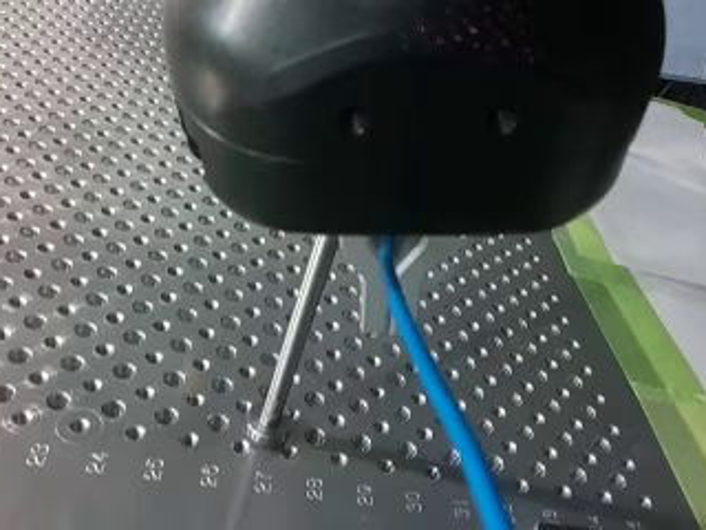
Find the distance between pixel <120, 363> and the camera. Reply in plain English.
Answer:
Maybe 10.8 inches.
How far away does pixel <497, 241> sit from the point where this was shot? Reply in plain English.
Answer:
About 17.5 inches from the camera.
Is pixel <243, 480> more than 6 inches from where the picture was taken?
Answer:
yes
What is the distance between the camera and pixel <548, 361>? Reply in plain English.
Answer:
Roughly 14.1 inches from the viewpoint.
